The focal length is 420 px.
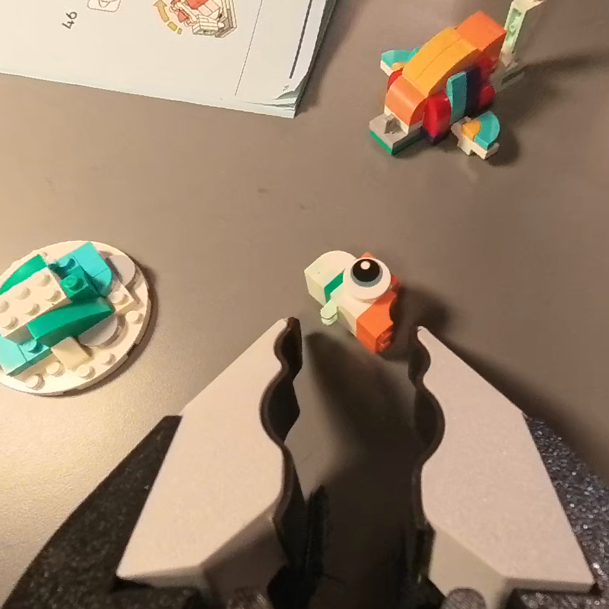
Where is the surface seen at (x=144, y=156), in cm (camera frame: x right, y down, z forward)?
(-6.8, -6.1, 21.1)

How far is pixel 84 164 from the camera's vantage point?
212 millimetres

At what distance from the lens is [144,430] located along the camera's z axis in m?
0.149

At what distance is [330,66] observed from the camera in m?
0.225

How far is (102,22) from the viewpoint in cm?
24.8

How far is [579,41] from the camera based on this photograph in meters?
0.215

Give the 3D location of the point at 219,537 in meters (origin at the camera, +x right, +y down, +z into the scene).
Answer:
(-0.013, 0.038, 0.064)

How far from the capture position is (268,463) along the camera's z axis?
0.257 ft

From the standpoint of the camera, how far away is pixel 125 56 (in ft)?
0.781

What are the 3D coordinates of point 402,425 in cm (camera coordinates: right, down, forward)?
(3.5, 4.4, 13.7)

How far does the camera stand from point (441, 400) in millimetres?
93

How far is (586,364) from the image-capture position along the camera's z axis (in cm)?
13.8
